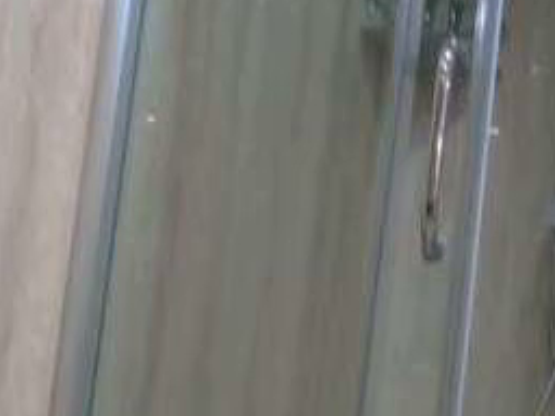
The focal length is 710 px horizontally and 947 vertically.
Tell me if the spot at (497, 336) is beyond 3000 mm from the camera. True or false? false
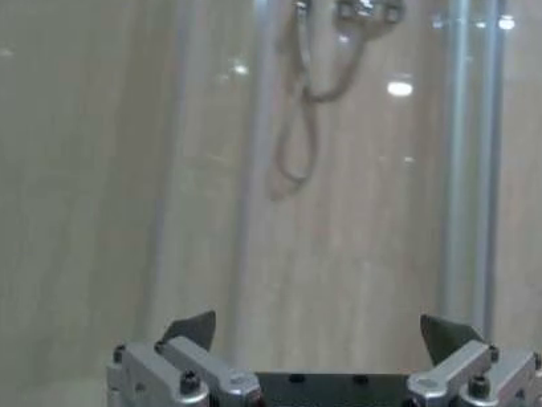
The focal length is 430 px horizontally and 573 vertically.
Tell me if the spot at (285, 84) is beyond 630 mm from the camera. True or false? true
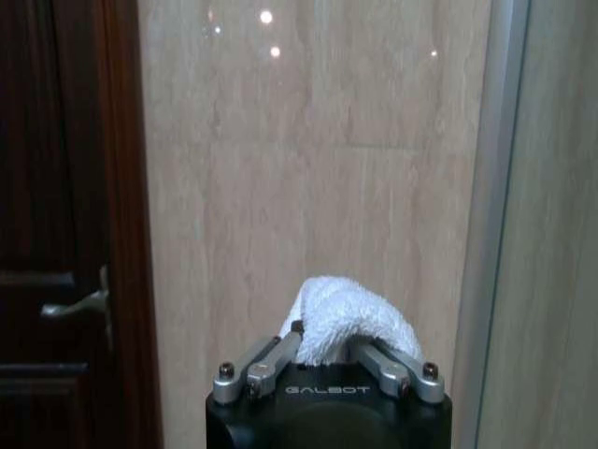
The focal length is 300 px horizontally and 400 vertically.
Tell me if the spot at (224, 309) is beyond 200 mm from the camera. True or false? true
